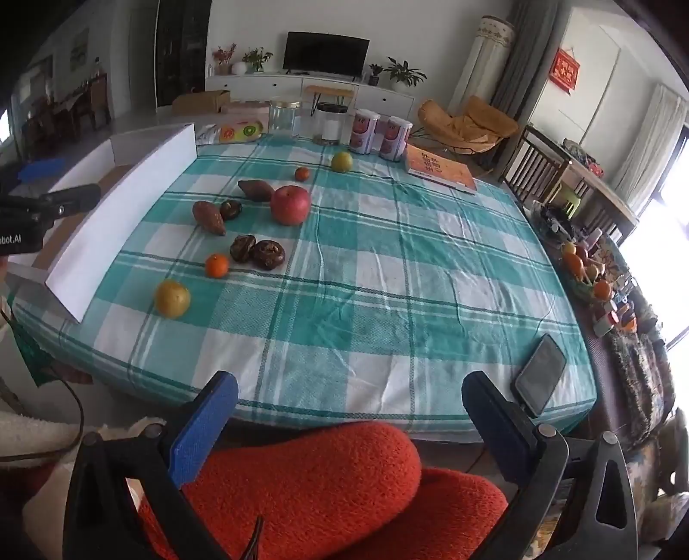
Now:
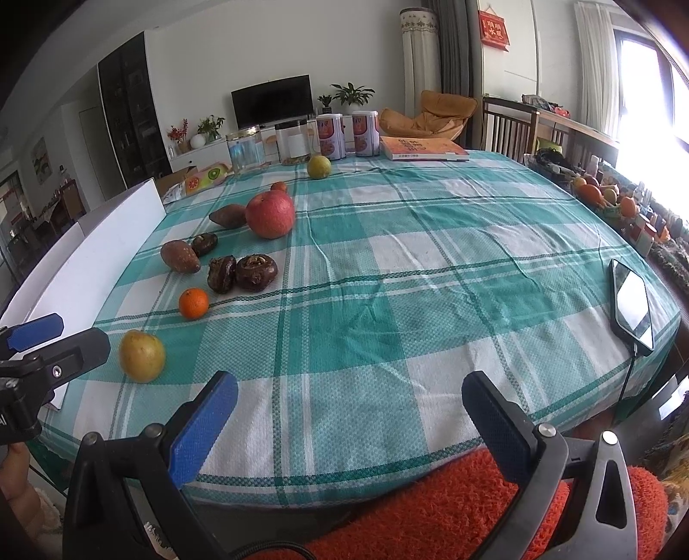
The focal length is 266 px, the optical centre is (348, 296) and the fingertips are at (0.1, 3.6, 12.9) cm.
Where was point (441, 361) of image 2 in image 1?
[371, 360]
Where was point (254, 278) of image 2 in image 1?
[267, 262]
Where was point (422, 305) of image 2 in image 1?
[374, 319]
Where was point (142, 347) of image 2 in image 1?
[177, 296]
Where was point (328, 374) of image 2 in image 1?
[300, 346]
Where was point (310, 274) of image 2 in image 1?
[307, 269]
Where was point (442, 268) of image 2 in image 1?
[400, 294]
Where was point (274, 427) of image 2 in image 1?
[260, 370]
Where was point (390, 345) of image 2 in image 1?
[343, 339]
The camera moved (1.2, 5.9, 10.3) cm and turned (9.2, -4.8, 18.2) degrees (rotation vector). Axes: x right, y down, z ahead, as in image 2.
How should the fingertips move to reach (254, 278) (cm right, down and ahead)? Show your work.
In image 1: (267, 262)
Lens distortion: small
Corrected for the turn = (267, 262) rotated by (-9.2, 4.8, -18.2) degrees = (291, 327)
Parallax in y = 327 - 278 = 49 px
Pixels from centre = 327 - 296 = 31 px
Depth = (focal length * move down - pixels from centre * move ahead) / parallax = (266 * 5.9 - 31 * 10.3) / 49 = (1569.4 - 319.3) / 49 = 1250.1 / 49 = 25.5 cm
Right of the camera ~ -9.4 cm
Down from the camera ~ -1.8 cm
Offset = (right, down, depth) - fingertips = (-9.4, -1.8, 25.5) - (0.1, 3.6, 12.9) = (-9.5, -5.4, 12.6) cm
Would the fingertips close on that exact spot? no
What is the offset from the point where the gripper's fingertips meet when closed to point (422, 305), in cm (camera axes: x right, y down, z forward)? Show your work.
In image 1: (374, 319)
Lens distortion: small
Corrected for the turn = (374, 319) rotated by (-9.2, 4.8, -18.2) degrees = (410, 350)
Parallax in y = 350 - 305 = 45 px
Pixels from centre = 350 - 296 = 54 px
Depth = (focal length * move down - pixels from centre * move ahead) / parallax = (266 * 5.9 - 54 * 10.3) / 45 = (1569.4 - 556.2) / 45 = 1013.2 / 45 = 22.5 cm
Right of the camera ~ 6.4 cm
Down from the camera ~ 0.7 cm
Offset = (right, down, depth) - fingertips = (6.4, 0.7, 22.5) - (0.1, 3.6, 12.9) = (6.3, -2.9, 9.6) cm
Would the fingertips close on that exact spot? no
